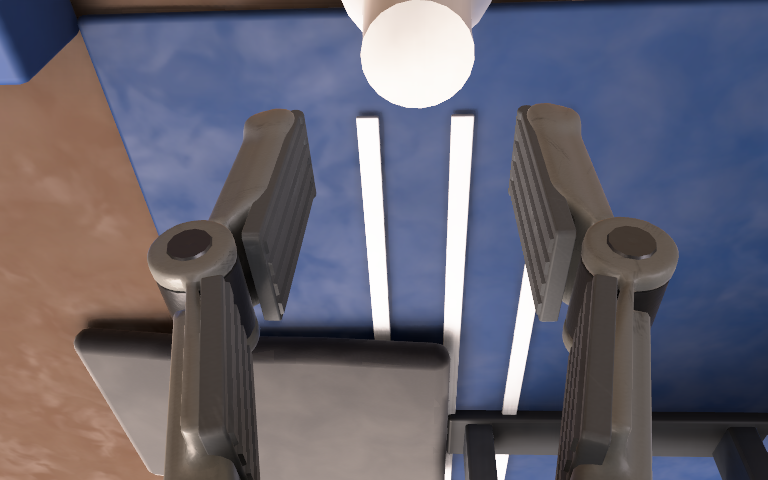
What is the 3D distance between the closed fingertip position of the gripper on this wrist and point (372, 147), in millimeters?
197

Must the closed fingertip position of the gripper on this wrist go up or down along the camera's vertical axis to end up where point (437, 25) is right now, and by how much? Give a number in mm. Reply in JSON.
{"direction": "up", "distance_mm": 45}

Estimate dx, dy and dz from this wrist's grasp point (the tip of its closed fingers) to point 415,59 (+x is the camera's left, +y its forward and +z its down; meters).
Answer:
(-0.003, 0.034, -0.038)

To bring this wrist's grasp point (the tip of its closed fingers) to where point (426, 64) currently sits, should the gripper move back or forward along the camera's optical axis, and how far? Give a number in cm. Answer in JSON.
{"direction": "forward", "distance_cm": 3.5}

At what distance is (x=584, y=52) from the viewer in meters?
0.292

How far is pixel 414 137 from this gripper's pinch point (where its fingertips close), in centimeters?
19.7

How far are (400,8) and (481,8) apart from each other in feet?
0.217

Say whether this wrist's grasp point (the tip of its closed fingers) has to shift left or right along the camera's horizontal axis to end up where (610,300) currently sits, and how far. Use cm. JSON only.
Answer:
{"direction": "right", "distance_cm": 2.9}

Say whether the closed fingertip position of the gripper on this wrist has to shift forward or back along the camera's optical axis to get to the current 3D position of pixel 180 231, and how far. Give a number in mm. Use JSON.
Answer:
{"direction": "back", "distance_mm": 29}

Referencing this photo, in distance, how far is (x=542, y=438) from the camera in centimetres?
50.5

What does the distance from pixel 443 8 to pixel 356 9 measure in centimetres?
5.9

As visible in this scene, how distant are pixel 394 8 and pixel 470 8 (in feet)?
0.111

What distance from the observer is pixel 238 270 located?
10.7 cm

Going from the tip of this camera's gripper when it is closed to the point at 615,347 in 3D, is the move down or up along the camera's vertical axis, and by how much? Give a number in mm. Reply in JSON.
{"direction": "down", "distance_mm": 28}

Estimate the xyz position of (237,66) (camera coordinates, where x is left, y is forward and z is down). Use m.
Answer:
(0.074, 0.304, -0.088)

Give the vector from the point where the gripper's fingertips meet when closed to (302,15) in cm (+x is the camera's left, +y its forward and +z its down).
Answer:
(4.5, 15.0, -9.4)

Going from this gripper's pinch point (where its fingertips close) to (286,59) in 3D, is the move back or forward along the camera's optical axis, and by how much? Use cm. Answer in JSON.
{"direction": "forward", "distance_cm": 16.5}

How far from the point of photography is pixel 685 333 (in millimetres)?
426

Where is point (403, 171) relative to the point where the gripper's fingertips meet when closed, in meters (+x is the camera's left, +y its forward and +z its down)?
(-0.005, 0.207, -0.026)

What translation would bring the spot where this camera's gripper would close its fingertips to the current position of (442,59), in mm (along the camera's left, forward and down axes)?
(-11, 33, -38)
